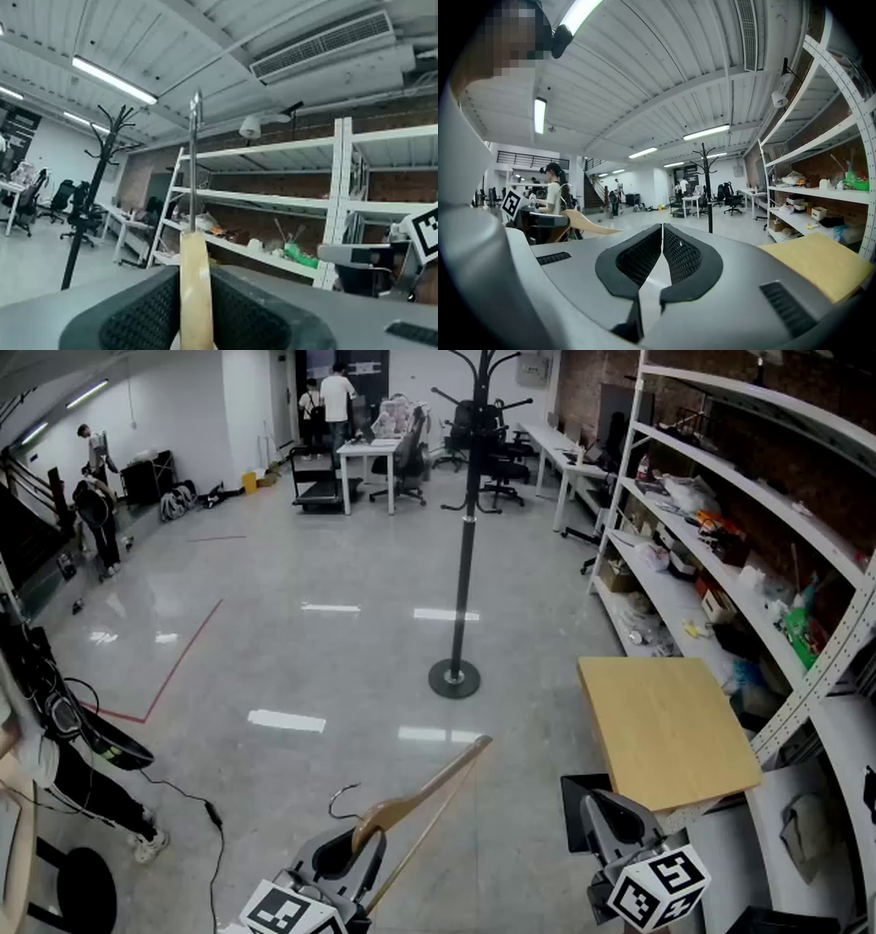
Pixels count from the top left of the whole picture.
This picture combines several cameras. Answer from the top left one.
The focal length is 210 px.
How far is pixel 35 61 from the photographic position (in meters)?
2.604

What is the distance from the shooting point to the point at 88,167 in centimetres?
541.9

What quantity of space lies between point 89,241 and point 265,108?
3994 millimetres

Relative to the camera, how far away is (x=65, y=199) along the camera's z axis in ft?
14.497

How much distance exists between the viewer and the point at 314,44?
1.494 metres

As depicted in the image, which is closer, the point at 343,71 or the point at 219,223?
the point at 343,71

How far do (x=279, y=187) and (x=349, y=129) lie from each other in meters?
1.118

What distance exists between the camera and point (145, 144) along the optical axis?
5471 mm

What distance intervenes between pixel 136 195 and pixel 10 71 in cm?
419.9

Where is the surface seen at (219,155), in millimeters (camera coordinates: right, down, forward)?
(10, -205, 2213)

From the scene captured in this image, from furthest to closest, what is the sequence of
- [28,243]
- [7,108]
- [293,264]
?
[7,108]
[28,243]
[293,264]

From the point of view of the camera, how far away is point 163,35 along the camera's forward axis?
77.33 inches

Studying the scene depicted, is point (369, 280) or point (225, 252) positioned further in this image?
point (225, 252)

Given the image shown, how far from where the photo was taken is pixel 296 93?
206.4cm

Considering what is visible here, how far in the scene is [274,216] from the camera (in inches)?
87.95

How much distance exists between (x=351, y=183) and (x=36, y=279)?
324.4 cm

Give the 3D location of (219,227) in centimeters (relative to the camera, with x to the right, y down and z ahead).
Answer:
(1.6, 65.2, 256.8)
